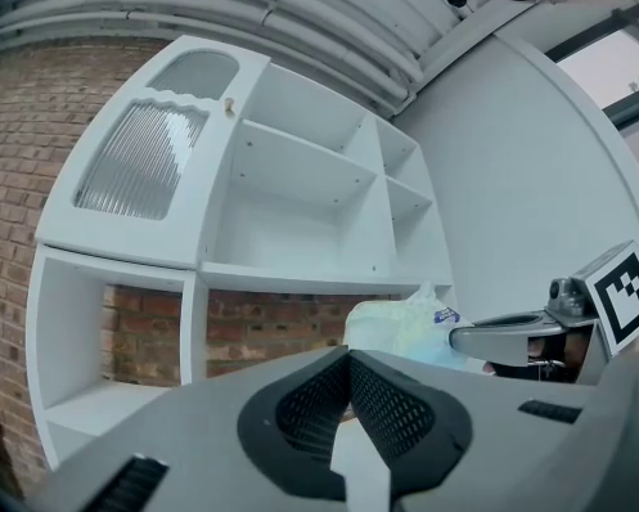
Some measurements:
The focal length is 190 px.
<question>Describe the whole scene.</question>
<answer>A white cabinet with open shelves and a ribbed-glass door stands against a brick wall, beneath a white ceiling with pipes. A gripper with dark fingertips fills the foreground. On the right, a second gripper with a black-and-white marker is next to a pale plastic pack.</answer>
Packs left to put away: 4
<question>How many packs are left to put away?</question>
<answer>There are 4 packs left to put away.</answer>
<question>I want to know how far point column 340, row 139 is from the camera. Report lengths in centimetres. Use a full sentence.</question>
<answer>In this image, the depth of point column 340, row 139 is roughly 73.2 centimetres.</answer>
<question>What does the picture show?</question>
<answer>A robot or hand-held gripper is in front of a white shelving cabinet, with a pale plastic pack near another gripper on the right.</answer>
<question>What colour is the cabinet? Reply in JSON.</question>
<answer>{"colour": "white"}</answer>
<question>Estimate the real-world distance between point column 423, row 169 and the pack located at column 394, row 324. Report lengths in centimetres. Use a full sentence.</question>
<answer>The distance of point column 423, row 169 from the pack located at column 394, row 324 is about 77.4 centimetres.</answer>
